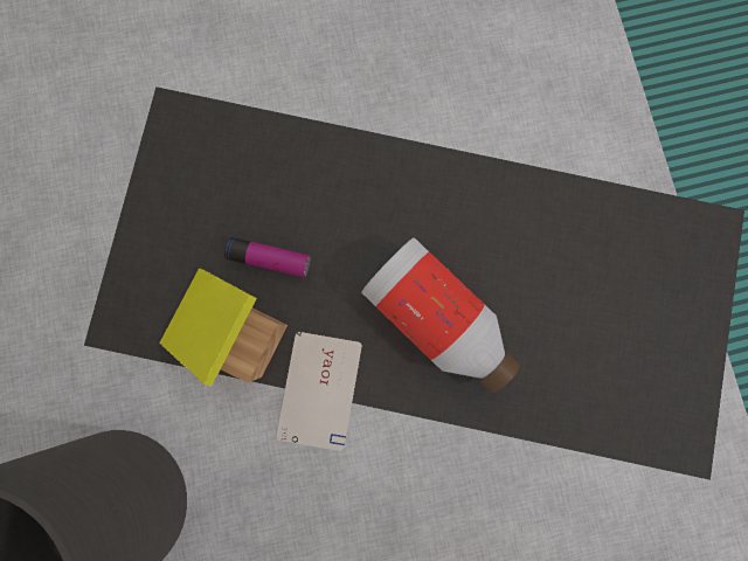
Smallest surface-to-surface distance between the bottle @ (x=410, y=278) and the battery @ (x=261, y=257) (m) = 0.05
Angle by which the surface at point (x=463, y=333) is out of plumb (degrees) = 86
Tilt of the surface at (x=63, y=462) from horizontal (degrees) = 88
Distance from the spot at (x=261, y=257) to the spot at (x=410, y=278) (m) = 0.12
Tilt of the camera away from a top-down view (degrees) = 6
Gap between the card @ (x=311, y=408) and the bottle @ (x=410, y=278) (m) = 0.03
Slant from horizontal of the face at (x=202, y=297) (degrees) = 42
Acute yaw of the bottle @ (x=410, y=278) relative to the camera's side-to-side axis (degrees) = 44
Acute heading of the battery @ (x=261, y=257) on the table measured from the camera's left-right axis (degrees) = 13
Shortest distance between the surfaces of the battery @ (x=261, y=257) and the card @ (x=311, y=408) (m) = 0.04
